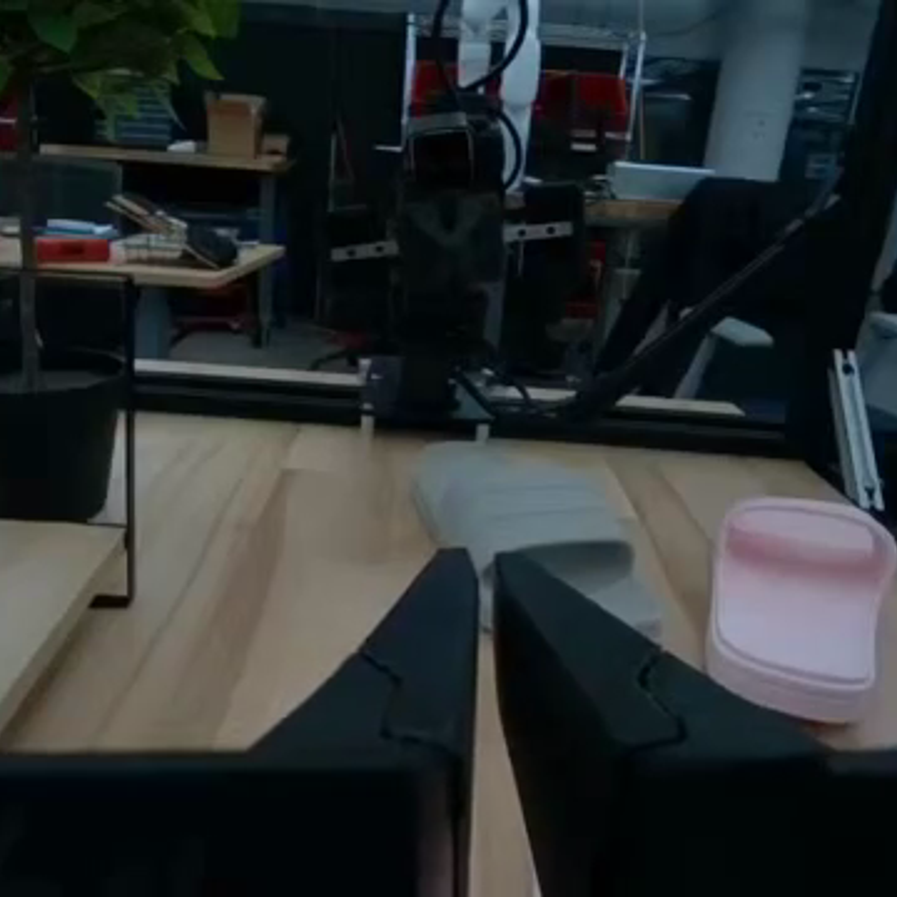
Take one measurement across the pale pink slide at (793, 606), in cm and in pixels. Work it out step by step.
Actual size ≈ 9.2 cm
Endpoints: (713, 592), (875, 621)
Size in pixels = √((875 - 713)² + (621 - 592)²) = 165 px
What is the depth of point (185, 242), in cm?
220.1
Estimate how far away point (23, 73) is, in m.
0.418
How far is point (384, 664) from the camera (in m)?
0.073
